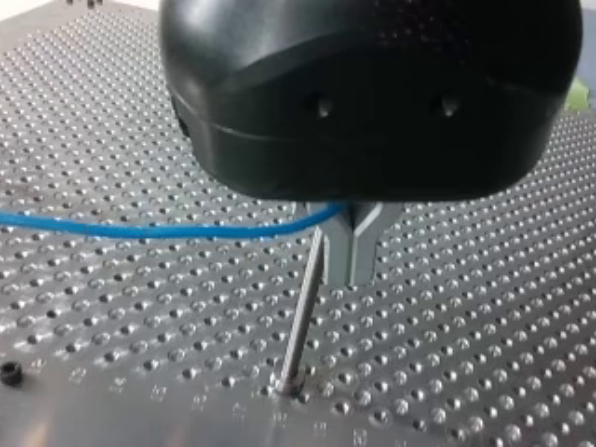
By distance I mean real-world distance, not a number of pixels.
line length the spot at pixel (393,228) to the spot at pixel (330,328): 6 in
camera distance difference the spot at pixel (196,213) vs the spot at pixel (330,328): 3 in
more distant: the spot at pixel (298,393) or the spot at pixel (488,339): The spot at pixel (488,339)
